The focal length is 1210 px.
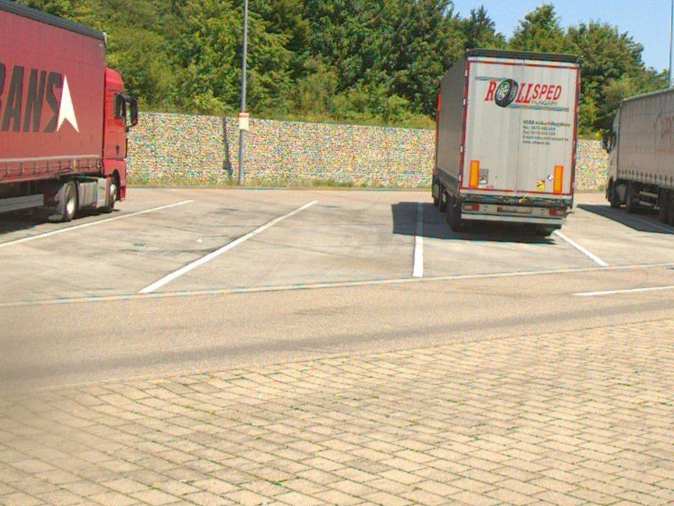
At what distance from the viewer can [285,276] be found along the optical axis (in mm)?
18254

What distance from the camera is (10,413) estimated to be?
7054 millimetres

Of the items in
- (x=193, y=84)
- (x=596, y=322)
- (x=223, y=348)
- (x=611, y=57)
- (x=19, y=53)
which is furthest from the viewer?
(x=611, y=57)

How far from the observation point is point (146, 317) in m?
13.0

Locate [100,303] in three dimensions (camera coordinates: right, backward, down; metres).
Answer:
(-2.75, -14.52, 0.55)

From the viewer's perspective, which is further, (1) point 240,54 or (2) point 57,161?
(1) point 240,54

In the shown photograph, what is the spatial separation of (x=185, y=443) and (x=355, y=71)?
2020 inches

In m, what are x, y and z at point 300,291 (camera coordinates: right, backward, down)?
(-0.48, -16.32, 0.49)

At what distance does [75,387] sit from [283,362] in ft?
5.25

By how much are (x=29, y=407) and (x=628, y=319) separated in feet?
24.5

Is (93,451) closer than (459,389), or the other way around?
(93,451)

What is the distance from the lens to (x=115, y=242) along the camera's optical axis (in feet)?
73.7

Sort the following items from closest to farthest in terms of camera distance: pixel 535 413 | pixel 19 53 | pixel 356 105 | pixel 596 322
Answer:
pixel 535 413, pixel 596 322, pixel 19 53, pixel 356 105

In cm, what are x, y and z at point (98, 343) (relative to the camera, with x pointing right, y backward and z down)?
(-206, -1086, 75)

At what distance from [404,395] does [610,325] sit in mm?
4062

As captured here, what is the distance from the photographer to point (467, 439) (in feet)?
21.6

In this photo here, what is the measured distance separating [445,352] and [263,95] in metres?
43.5

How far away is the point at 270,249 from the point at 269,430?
15.8 m

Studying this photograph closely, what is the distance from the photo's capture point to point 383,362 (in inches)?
352

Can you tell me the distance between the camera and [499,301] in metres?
14.9

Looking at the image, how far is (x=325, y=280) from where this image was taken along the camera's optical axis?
1803 cm

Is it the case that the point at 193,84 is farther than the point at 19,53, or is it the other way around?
the point at 193,84

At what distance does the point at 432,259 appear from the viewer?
21.9 m
